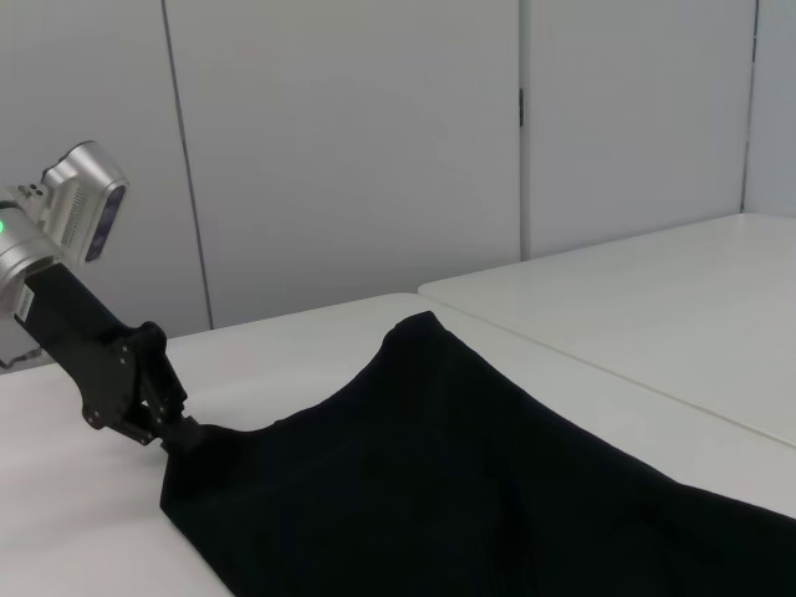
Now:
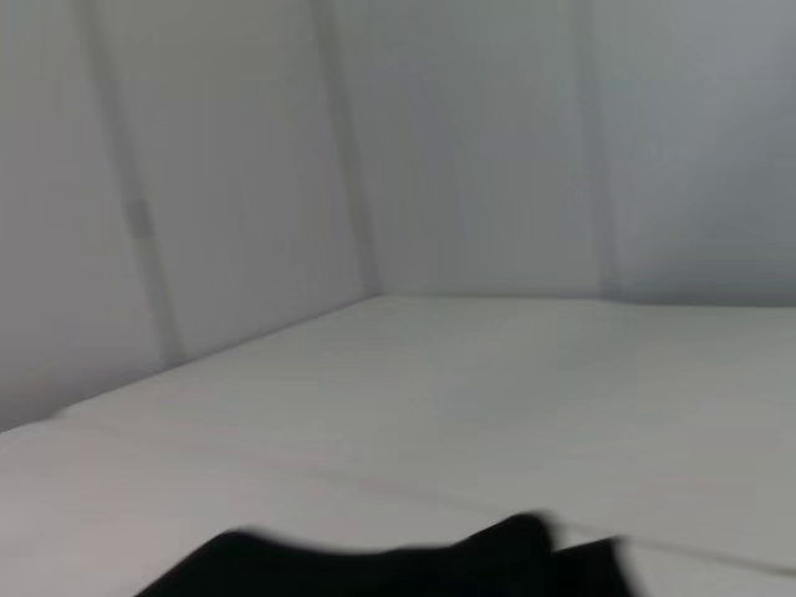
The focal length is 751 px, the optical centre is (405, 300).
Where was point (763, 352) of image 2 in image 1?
out of view
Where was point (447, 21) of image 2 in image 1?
out of view
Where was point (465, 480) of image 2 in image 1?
out of view
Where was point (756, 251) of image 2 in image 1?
out of view
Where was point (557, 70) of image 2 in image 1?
out of view
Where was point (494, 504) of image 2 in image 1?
out of view
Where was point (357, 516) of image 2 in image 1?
[697, 451]
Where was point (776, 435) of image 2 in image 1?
out of view
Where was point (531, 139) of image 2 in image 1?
out of view
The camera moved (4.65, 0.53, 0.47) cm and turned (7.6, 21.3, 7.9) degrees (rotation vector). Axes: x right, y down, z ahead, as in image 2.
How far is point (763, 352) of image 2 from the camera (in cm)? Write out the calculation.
Match in image 1: out of view, so can't triangulate
Depth ≈ 73.1 cm
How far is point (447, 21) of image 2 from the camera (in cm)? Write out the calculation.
Match in image 1: out of view, so can't triangulate
Depth ≈ 106.6 cm
